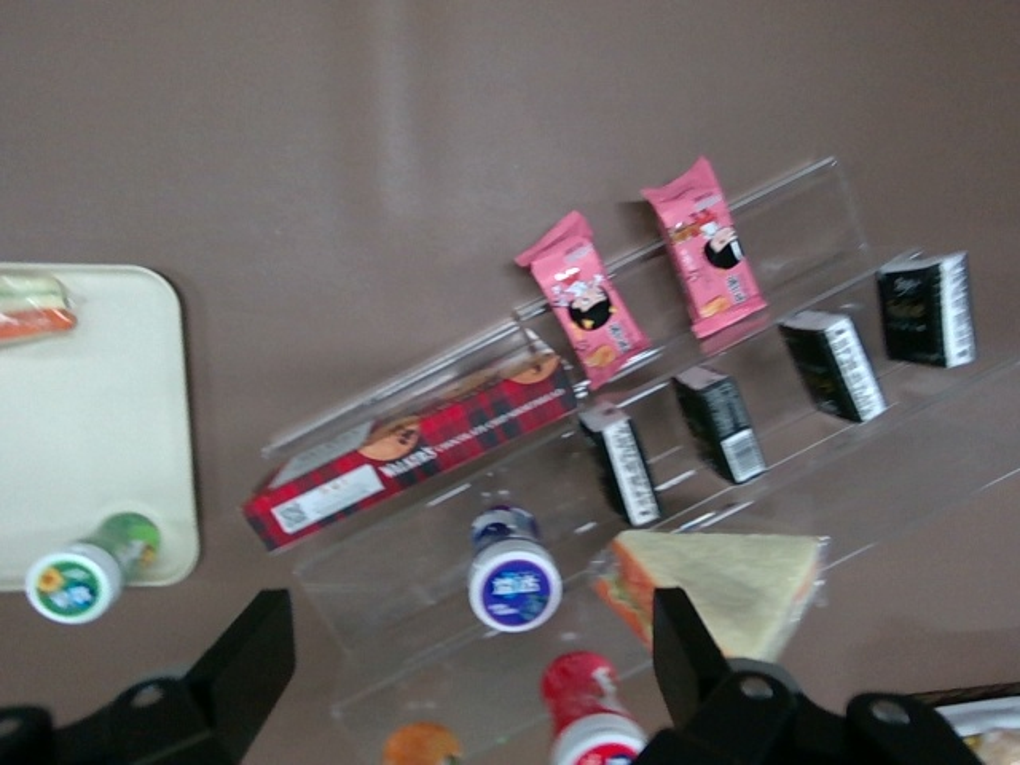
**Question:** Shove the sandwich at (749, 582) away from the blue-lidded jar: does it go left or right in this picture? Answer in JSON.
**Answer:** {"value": "right"}

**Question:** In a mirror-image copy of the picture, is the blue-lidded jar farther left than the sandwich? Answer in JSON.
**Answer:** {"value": "no"}

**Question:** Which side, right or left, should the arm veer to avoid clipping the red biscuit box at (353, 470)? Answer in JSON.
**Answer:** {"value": "right"}

